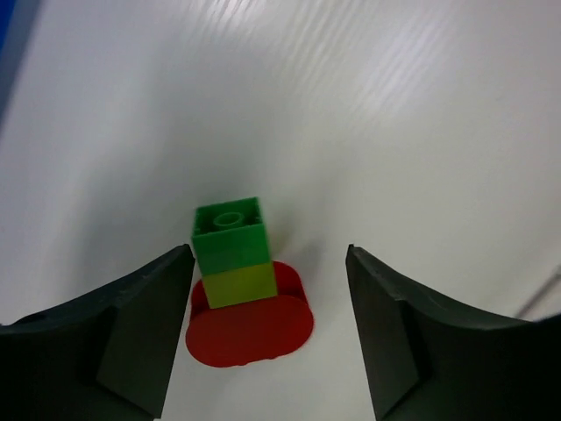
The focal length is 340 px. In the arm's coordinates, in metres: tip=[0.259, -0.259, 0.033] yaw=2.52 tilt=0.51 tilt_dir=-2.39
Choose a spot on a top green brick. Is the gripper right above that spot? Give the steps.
Top green brick: pixel (229, 239)
Going straight down, the gripper lands at: (268, 253)
Offset right in the image ~ -0.016 m
Offset up in the image ~ 0.009 m
Image right, in the arm's axes = (cos(yaw), sin(yaw)) = (cos(2.52), sin(2.52)) = (-0.813, 0.582)
Image up, in the arm's axes = (-sin(yaw), cos(yaw)) = (-0.582, -0.813)
Move = offset right * image right + offset up * image up = -0.016 * (-0.813, 0.582) + 0.009 * (-0.582, -0.813) = (0.008, -0.017) m
Target = tip + move = (0.259, -0.259) + (0.008, -0.017) = (0.267, -0.276) m
Distance to move = sqrt(0.008**2 + (-0.017)**2) = 0.019 m
Lined up (within 0.02 m)? 0.019 < 0.02, so yes
